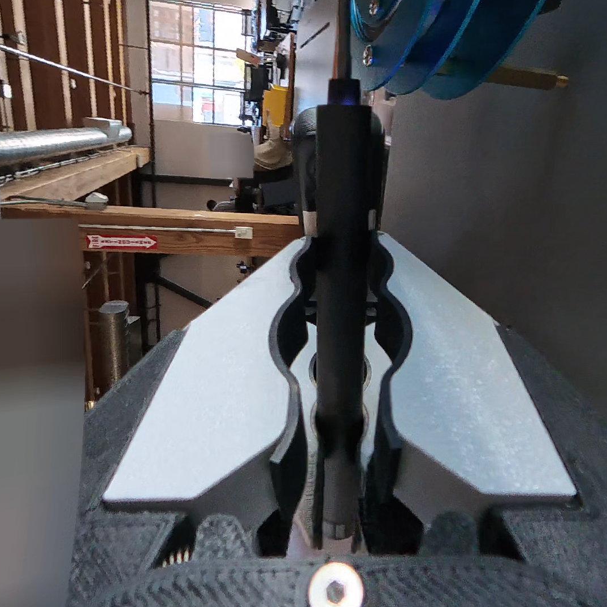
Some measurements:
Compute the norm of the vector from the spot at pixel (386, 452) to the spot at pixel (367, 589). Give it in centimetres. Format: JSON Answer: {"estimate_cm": 2.4}
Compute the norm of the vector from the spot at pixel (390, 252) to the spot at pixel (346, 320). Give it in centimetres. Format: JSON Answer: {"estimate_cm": 3.0}
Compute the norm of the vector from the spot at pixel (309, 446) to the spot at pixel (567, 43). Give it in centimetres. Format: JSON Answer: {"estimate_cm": 17.1}
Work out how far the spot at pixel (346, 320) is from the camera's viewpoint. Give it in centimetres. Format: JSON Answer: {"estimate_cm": 13.9}
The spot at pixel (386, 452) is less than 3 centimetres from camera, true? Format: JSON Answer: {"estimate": false}
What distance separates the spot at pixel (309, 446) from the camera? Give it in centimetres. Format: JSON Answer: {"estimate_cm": 15.4}
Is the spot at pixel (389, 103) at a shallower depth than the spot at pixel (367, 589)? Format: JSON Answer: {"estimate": false}
